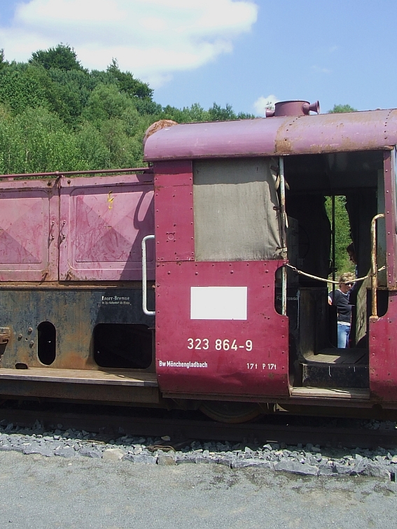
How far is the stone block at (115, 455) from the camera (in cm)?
568.2
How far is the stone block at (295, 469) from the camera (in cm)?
519.1
